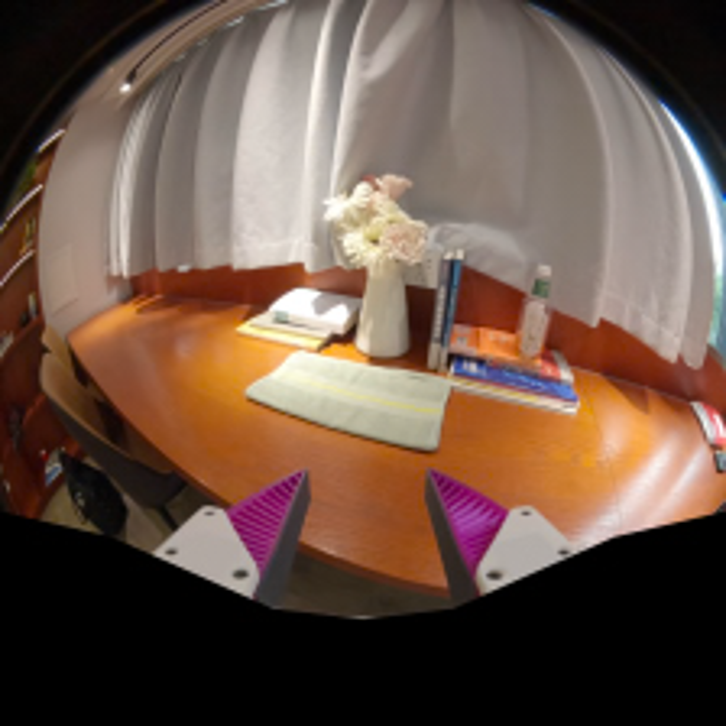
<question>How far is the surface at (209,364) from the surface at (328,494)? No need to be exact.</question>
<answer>46cm.</answer>
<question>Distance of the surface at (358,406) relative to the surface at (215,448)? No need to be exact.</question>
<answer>26cm.</answer>
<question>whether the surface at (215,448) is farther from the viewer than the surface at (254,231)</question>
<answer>Nope.</answer>
